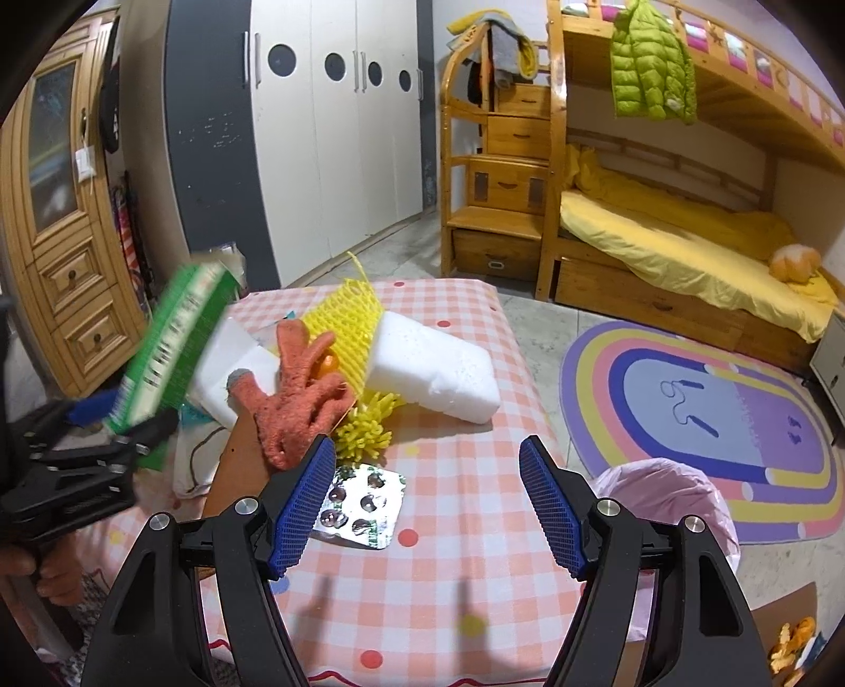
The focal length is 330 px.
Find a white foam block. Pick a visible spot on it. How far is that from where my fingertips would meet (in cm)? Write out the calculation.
Where the fingertips would meet: at (429, 449), depth ≈ 12.9 cm
White foam block: at (432, 368), depth ≈ 22.9 cm
Forward = object depth − fingertip depth = 22.9 − 12.9 = 10.0 cm
Right of the fingertips ≈ 0.3 cm
Down from the fingertips ≈ -3.0 cm
Distance = √(forward² + right² + down²) = √(10.0² + 0.3² + (-3.0)²) = 10.4 cm
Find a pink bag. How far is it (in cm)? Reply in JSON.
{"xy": [661, 490], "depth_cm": 36.3}
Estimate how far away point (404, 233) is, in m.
2.081
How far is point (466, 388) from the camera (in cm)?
23.3
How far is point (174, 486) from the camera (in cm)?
18.9
